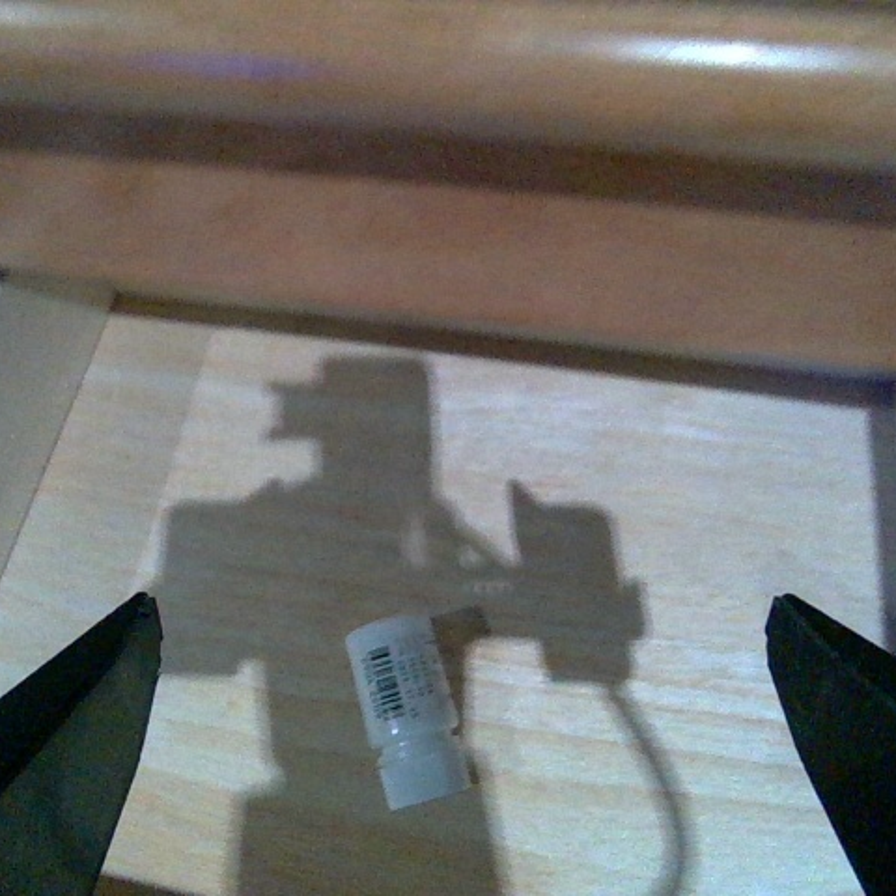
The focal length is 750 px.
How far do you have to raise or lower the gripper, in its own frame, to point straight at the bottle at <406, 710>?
Down by 115 millimeters
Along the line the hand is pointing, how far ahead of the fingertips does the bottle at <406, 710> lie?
Around 85 millimeters
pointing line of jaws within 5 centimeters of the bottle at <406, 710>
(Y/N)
N
